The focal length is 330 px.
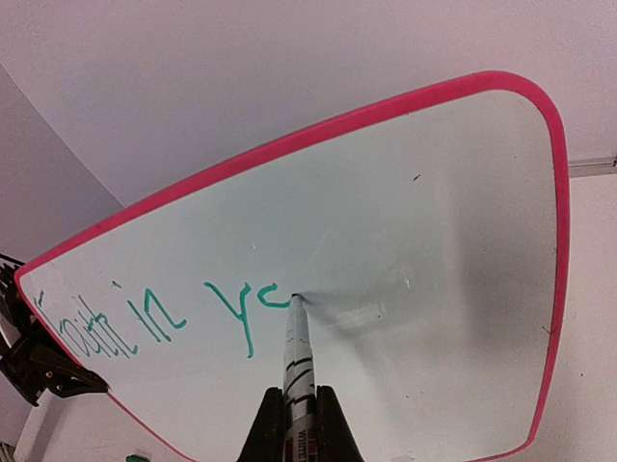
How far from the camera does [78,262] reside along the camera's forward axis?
163 millimetres

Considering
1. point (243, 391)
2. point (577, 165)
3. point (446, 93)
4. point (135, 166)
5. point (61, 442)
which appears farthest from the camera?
point (135, 166)

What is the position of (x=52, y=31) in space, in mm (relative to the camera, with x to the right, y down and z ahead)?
(-501, -407, 454)

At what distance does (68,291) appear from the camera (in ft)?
0.593

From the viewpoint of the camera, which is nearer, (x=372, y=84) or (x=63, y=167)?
(x=372, y=84)

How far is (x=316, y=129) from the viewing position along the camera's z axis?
104mm

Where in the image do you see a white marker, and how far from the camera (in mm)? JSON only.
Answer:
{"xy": [299, 355], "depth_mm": 102}

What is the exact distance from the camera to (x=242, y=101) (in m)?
0.508

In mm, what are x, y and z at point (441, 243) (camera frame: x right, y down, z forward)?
(52, 4, 116)

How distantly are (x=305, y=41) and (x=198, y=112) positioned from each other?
9.52 inches

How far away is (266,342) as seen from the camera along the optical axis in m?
0.159

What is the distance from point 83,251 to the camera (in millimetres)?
158

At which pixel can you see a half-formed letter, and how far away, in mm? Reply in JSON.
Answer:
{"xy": [274, 305], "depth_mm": 146}

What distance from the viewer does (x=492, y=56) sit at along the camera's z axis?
33.3cm

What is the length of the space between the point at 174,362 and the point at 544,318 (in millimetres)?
209

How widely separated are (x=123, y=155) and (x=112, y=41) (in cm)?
29.7

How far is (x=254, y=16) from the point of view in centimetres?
38.8

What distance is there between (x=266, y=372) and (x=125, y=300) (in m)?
0.090

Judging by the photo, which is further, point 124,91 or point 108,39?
point 124,91
